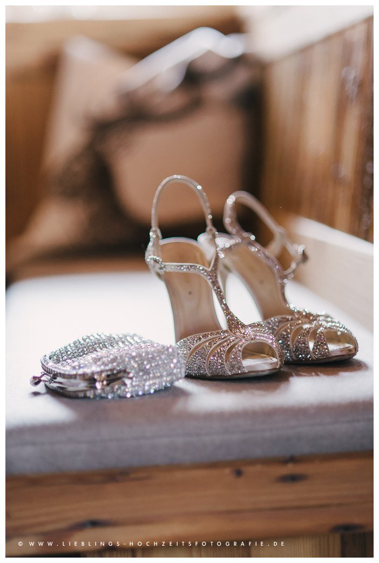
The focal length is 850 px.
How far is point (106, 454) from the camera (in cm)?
76.0
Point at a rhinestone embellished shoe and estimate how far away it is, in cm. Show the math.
Location: (200, 306)
Edge pixels: (157, 189), (240, 376)
Span in the image = sqrt((240 - 157)**2 + (376 - 189)**2) = 205 px
Actual span ~ 21.6 cm
Distance = focal length * actual span / span in the image = 850 * 21.6 / 205 = 89.6 cm
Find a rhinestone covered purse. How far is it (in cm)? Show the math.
Location: (110, 367)
Edge pixels: (30, 379), (184, 363)
Span in the image = sqrt((184 - 30)**2 + (379 - 363)**2) = 155 px
Actual span ~ 14.6 cm
Distance = focal length * actual span / span in the image = 850 * 14.6 / 155 = 80.1 cm
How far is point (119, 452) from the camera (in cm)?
76.0
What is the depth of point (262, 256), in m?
1.004
